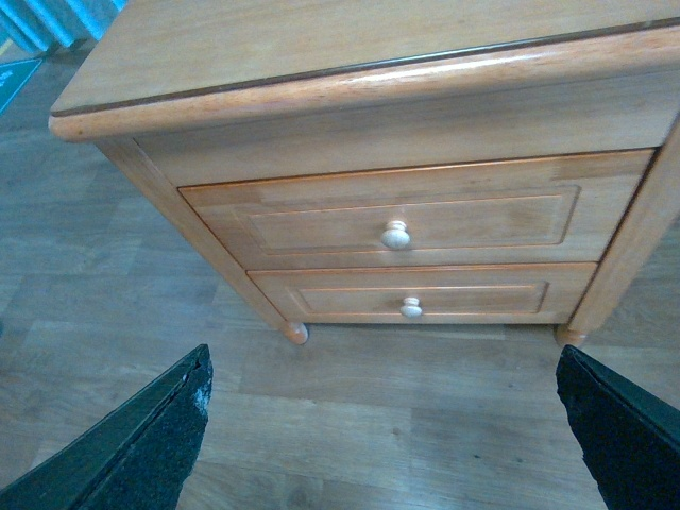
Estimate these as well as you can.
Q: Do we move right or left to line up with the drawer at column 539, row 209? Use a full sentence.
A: Measured against the claw, the drawer at column 539, row 209 lies right.
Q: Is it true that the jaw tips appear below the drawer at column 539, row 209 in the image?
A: Yes.
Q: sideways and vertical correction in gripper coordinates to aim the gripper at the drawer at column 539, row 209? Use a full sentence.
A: The alignment correction needed for the drawer at column 539, row 209 in the gripper's own frame is 0.15 meters right and 0.07 meters down.
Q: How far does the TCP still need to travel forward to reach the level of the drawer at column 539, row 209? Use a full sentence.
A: The remaining forward travel before the fingers are even with the drawer at column 539, row 209 is 0.24 meters.
